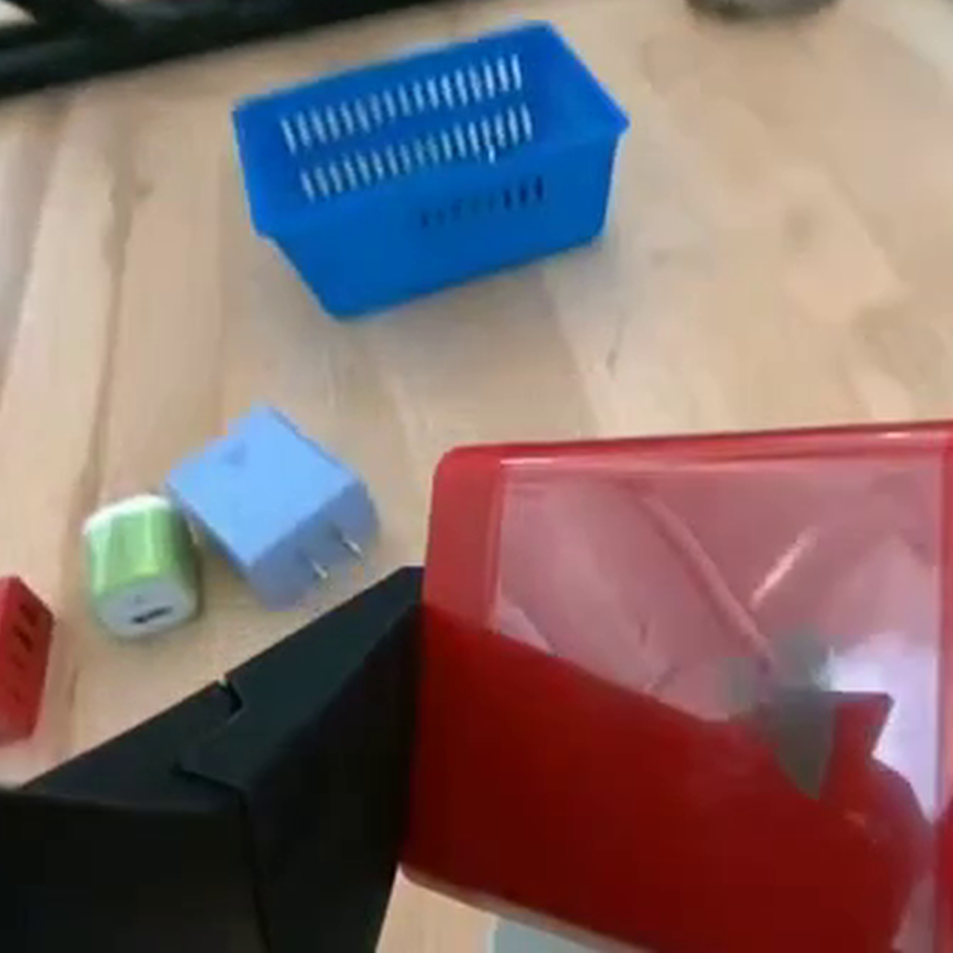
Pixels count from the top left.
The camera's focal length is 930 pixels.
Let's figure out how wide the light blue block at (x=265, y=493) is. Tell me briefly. Just about 0.058 m.
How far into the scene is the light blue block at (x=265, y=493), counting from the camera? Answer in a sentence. I'd estimate 0.294 m.
